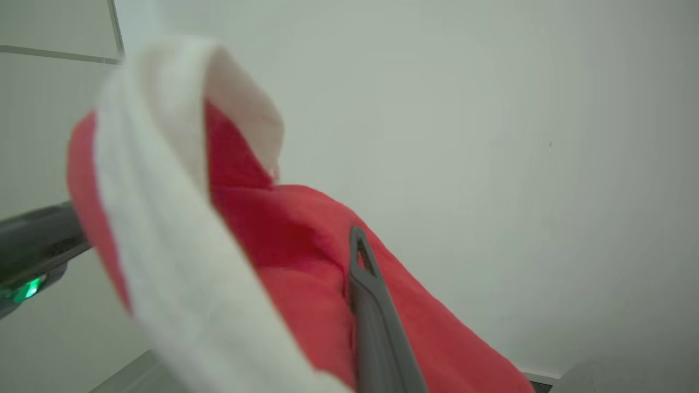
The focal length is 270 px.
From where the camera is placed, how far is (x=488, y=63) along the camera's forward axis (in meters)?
0.476

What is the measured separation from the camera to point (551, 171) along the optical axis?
1.577 feet

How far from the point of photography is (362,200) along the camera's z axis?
2.272ft

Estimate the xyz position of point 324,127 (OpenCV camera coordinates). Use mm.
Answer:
(-56, -217, 634)

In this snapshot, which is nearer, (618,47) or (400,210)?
(618,47)

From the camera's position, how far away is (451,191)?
0.579 metres

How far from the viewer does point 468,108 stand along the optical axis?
51.4 cm

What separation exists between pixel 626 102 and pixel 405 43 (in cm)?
39.7

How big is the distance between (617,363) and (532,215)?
37.0cm

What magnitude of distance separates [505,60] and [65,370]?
46.10 inches

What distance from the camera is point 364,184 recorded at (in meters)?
0.674

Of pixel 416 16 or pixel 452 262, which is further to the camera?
pixel 452 262

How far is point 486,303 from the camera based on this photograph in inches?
24.32

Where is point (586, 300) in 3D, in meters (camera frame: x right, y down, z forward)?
(0.484, 0.166, 0.514)

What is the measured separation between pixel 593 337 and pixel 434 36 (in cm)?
69.6

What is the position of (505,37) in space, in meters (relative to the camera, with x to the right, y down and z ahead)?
(0.279, -0.319, 0.451)

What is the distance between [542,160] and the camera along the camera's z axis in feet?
1.582

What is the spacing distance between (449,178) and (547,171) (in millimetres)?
177

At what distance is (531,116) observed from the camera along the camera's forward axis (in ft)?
1.543

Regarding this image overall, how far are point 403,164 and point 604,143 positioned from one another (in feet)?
1.177
